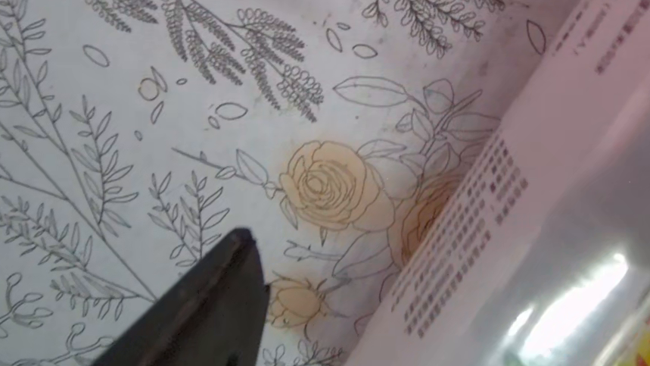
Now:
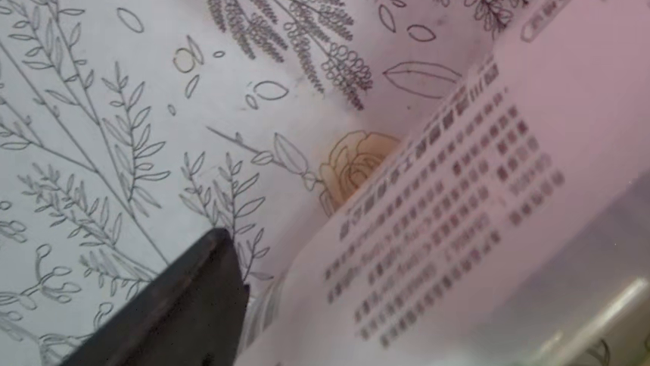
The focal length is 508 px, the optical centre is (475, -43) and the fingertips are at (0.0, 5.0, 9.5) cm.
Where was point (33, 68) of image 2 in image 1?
[1, 106]
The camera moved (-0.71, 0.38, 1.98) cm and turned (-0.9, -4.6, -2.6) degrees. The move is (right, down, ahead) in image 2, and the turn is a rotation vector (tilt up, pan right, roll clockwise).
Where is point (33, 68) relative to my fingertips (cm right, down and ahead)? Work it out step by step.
In image 1: (1, 106)
Lens distortion: small
With the camera's turn undone = (1, 106) rotated by (0.9, 4.6, 2.6) degrees = (68, 69)
Shift in x = 68 - 33 = 35 px
Pixels from centre = 68 - 475 = -407 px
Depth = (focal length * move right - pixels from centre * move ahead) / shift = (508 * (-0.71) - (-407) * 1.98) / 35 = (-360.68 - (-805.86)) / 35 = 445.18 / 35 = 12.7 cm
Right of the camera ≈ -11.1 cm
Down from the camera ≈ 2.6 cm
Offset = (right, down, depth) - fingertips = (-11.1, 2.6, 12.7) - (0.0, 5.0, 9.5) = (-11.1, -2.4, 3.2) cm
Is that point where the fingertips would close? no
